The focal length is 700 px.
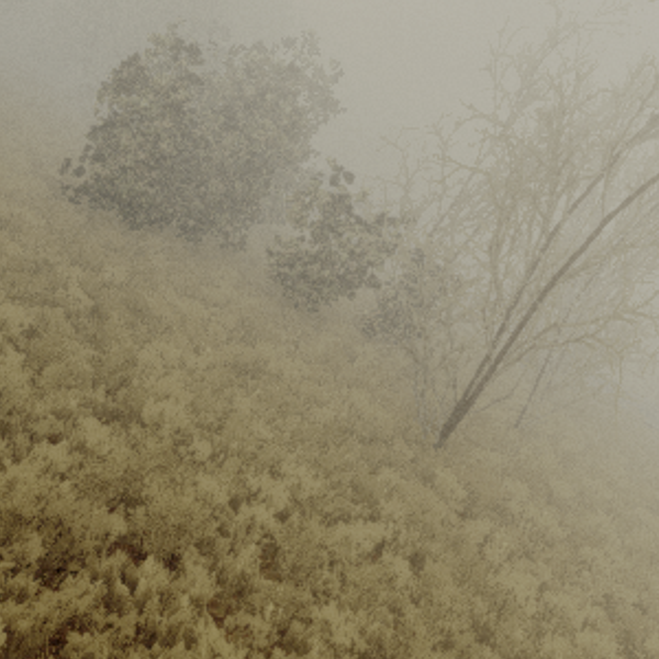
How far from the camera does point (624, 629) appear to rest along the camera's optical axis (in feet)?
32.8

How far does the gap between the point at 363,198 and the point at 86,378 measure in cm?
1016

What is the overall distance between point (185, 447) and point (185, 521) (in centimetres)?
175

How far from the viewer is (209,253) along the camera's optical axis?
64.2ft

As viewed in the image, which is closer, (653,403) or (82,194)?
(82,194)

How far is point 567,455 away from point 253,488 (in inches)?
396

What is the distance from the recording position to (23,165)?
18993 millimetres

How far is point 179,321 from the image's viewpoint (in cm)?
1256

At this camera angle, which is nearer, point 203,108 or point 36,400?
point 36,400

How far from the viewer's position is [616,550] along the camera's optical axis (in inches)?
449

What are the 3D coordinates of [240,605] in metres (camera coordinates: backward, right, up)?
(-6.96, -0.77, -2.48)

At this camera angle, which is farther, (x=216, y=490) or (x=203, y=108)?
(x=203, y=108)

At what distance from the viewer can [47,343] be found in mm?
8807

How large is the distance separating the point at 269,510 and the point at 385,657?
1851 millimetres

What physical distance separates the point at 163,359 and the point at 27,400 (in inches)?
137

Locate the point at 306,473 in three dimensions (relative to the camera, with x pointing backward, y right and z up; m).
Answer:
(-8.85, -0.23, -1.68)

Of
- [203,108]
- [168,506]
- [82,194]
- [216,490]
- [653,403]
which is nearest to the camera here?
[168,506]

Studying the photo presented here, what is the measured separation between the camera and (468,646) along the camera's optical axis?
8.03 meters

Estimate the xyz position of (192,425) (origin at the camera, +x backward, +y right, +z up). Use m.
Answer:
(-9.26, -1.66, -1.13)

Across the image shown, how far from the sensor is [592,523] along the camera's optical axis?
41.4 feet

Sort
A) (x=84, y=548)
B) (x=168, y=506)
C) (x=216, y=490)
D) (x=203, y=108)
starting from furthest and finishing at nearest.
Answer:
(x=203, y=108) → (x=216, y=490) → (x=168, y=506) → (x=84, y=548)

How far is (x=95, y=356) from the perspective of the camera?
9.64 metres
